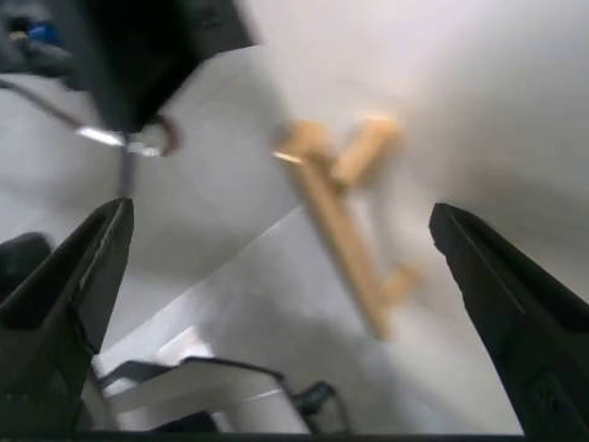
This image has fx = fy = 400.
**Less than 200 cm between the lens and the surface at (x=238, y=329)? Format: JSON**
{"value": true}

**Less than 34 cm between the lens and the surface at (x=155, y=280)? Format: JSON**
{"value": false}

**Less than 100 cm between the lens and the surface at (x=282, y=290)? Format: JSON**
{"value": true}

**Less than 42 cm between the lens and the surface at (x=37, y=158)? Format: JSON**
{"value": false}

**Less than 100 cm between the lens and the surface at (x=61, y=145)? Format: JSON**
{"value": true}

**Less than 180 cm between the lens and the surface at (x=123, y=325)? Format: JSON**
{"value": true}

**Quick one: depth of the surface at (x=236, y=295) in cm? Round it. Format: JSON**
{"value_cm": 84}

